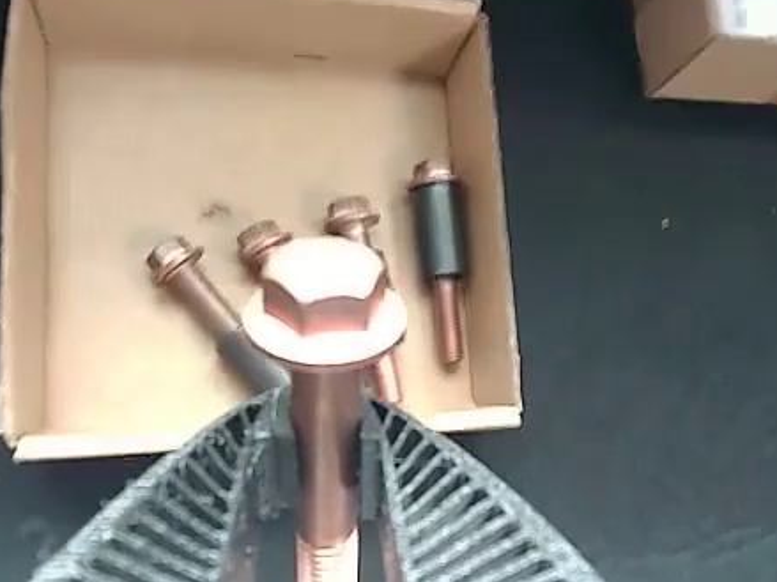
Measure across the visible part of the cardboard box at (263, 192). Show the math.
Physical size ≈ 16.3 cm
Edges: (3, 208), (501, 178)
Size in pixels = √((501 - 3)² + (208 - 178)²) = 499 px
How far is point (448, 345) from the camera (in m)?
0.295
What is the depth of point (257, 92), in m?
0.311
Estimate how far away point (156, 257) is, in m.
0.279
